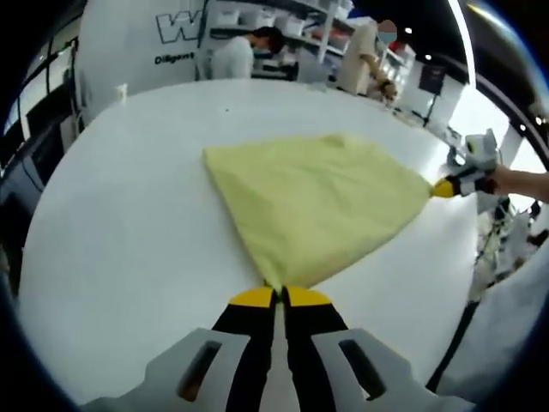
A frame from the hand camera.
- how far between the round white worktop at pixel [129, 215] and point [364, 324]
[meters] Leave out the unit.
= 0.27
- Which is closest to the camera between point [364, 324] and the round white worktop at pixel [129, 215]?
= point [364, 324]
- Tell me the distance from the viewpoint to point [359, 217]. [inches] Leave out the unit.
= 8
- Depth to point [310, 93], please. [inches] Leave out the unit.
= 31
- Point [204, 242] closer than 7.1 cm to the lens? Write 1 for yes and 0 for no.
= 0
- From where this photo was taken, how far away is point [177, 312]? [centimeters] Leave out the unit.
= 11
